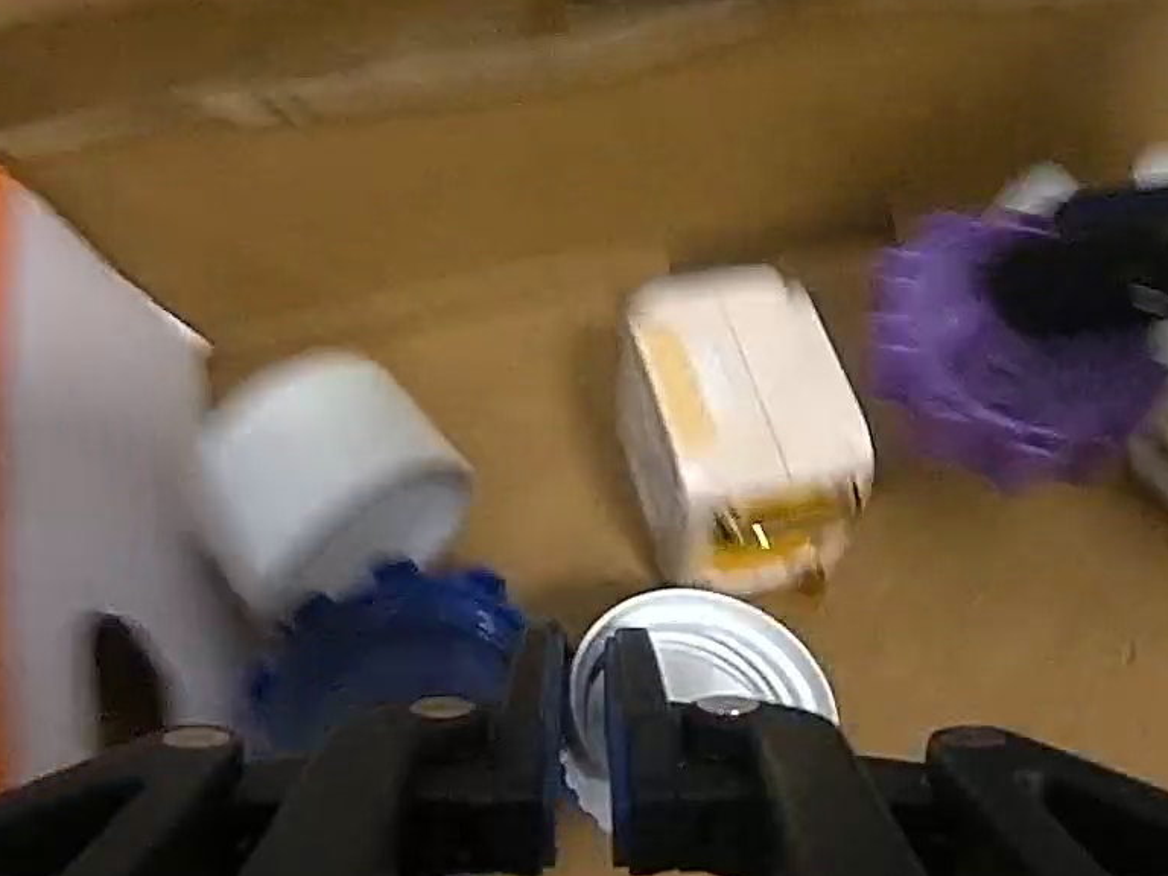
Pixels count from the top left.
Find a white charger block and give the pixel.

(745, 429)

Would you mind estimating how wide the white cylinder is (meters)?

That'd be about 0.042 metres.

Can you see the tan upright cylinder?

No

